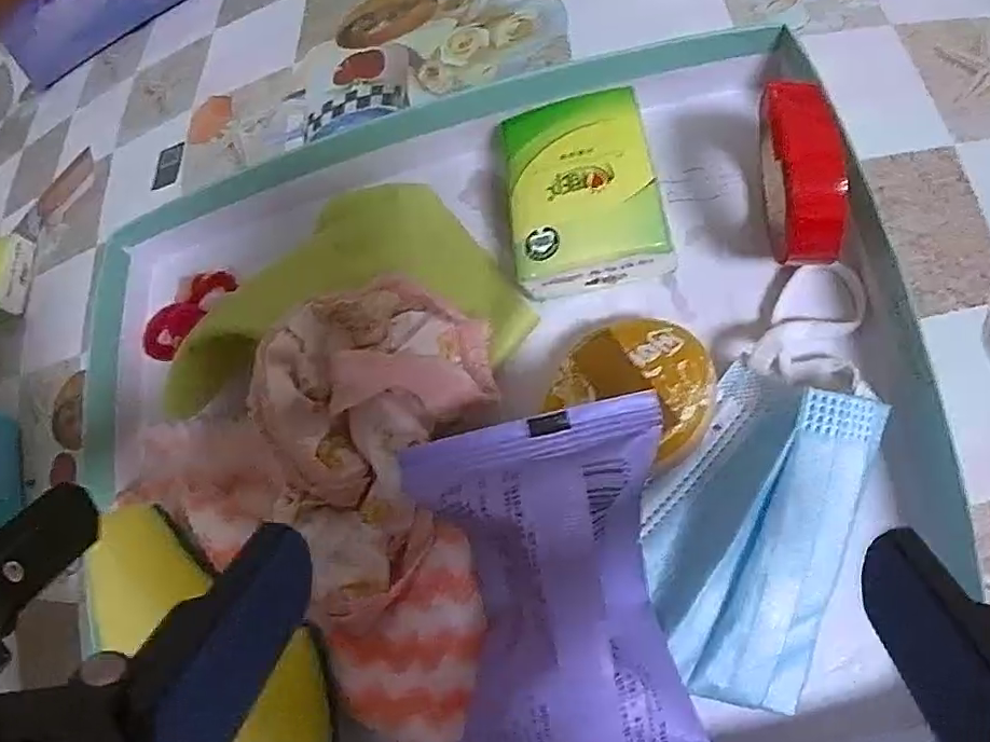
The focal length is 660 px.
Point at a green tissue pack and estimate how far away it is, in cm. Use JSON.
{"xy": [586, 204], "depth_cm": 20.0}
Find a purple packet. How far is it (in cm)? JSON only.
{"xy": [569, 578], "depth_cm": 13.1}
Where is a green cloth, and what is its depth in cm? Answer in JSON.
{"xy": [375, 242], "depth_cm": 22.2}
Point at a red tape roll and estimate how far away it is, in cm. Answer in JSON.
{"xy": [807, 188], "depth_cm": 15.9}
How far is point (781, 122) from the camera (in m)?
0.165
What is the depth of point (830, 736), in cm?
16.0
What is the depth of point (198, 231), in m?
0.253
